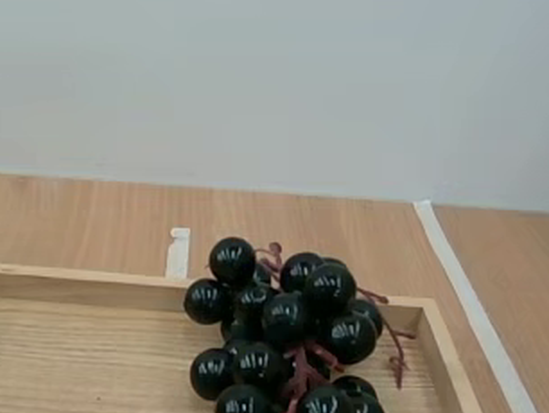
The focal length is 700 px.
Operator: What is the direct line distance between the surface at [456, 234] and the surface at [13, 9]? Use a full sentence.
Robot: The actual distance between the surface at [456, 234] and the surface at [13, 9] is close to 31.0 cm.
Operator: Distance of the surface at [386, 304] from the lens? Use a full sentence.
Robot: From the viewpoint of this photo, the surface at [386, 304] is 34.7 cm away.
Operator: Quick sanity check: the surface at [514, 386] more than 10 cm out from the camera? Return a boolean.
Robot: True
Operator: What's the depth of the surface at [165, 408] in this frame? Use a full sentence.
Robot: Measured from the camera, the surface at [165, 408] is 28.2 cm away.
